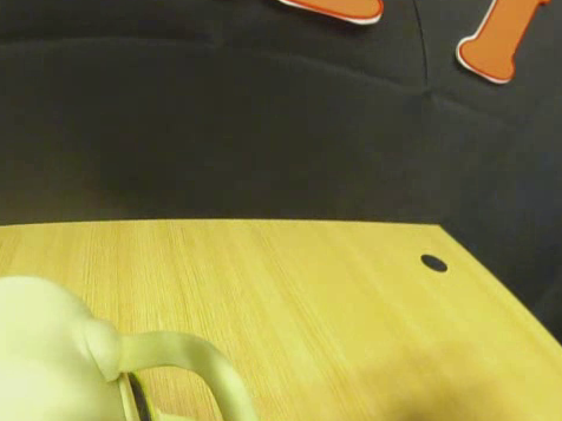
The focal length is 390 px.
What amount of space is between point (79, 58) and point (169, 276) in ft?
1.067

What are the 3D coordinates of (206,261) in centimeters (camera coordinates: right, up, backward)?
(-10.2, -7.7, -50.2)

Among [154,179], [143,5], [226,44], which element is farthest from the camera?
[154,179]

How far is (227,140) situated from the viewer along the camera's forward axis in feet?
1.588

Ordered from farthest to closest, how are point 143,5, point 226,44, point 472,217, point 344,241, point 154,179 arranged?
point 472,217
point 344,241
point 154,179
point 226,44
point 143,5

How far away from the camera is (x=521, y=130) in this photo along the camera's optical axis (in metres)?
0.627

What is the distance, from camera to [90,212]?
48.4 centimetres

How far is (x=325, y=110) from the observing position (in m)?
0.501

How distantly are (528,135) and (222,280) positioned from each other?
673mm

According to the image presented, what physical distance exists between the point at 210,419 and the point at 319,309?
220mm

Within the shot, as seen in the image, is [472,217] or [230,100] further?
[472,217]

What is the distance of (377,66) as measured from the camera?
0.478 metres

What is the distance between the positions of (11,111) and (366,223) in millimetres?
595

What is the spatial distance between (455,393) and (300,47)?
0.502 metres

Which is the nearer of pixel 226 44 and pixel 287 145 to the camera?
pixel 226 44

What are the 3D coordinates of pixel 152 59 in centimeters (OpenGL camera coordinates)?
(-13.6, 20.1, -38.1)

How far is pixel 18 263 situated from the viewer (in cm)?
41.3

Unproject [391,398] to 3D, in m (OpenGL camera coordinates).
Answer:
(0.124, -0.220, -0.344)

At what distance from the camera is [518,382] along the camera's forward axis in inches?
15.62

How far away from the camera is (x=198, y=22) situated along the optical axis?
37.0cm

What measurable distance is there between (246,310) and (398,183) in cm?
35.9

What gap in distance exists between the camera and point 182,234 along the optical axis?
1.791 ft
